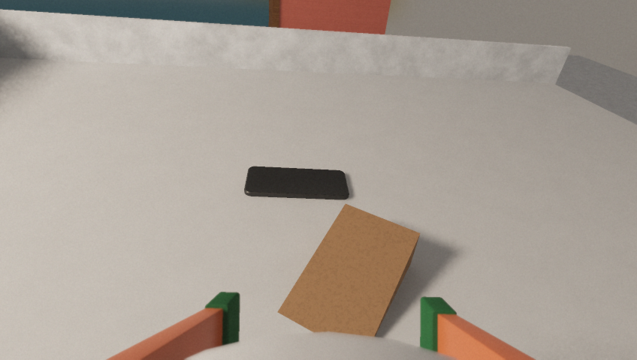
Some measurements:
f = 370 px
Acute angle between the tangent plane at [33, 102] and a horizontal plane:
0 deg
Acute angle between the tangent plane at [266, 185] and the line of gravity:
90 deg
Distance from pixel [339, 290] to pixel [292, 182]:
0.23m
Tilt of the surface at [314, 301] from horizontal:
19 deg
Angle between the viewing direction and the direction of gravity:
57 deg
